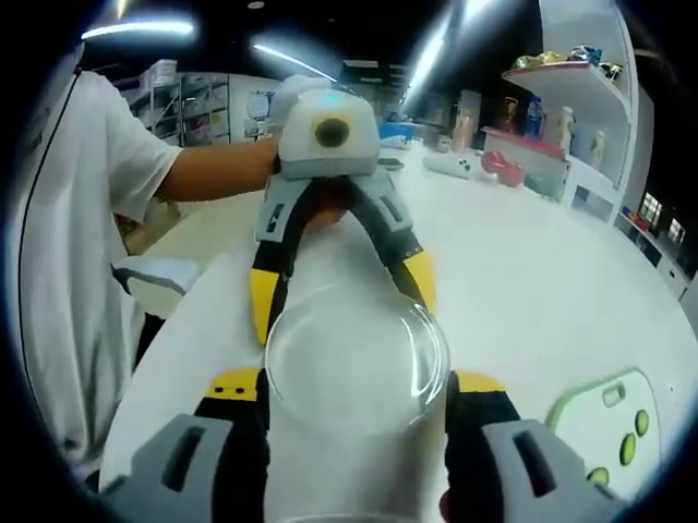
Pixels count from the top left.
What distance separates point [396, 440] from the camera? 9.0 cm.
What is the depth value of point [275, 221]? 15.3 cm.
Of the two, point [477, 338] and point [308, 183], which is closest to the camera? Point [477, 338].
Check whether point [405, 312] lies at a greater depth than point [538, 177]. No.
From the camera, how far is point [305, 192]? 16.6 cm.
